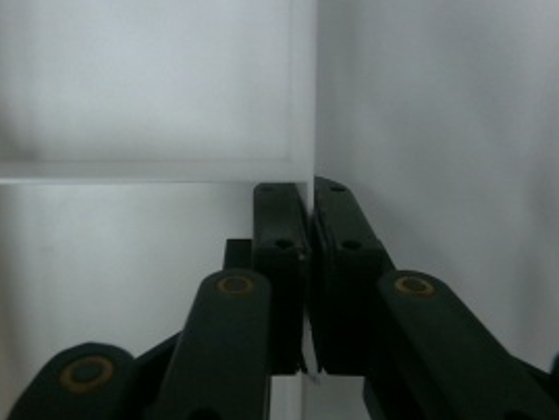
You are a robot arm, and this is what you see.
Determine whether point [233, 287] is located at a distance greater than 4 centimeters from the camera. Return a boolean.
True

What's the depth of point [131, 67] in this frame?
Approx. 13.0 centimeters.

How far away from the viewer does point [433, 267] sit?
Approx. 14.2 centimeters.

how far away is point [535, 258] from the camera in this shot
Approx. 14.6 centimeters.

